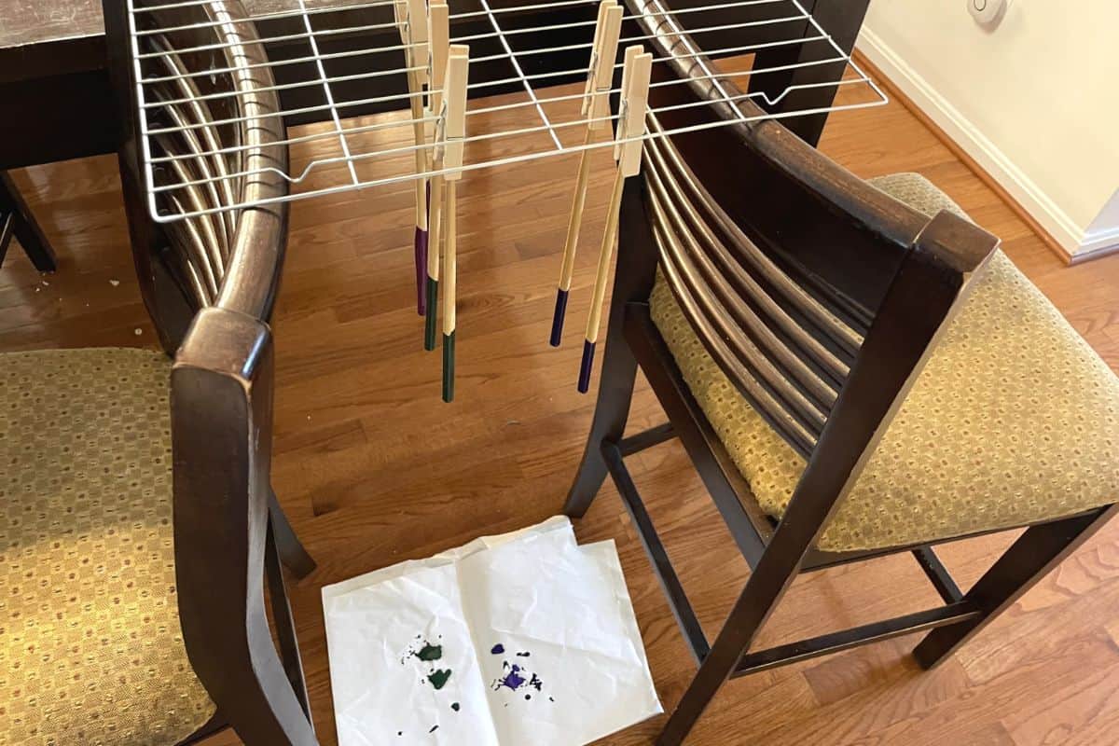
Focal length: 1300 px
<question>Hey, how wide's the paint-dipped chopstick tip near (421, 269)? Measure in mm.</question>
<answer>About 7mm</answer>
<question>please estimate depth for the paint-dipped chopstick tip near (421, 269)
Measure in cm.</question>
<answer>About 88.4cm</answer>
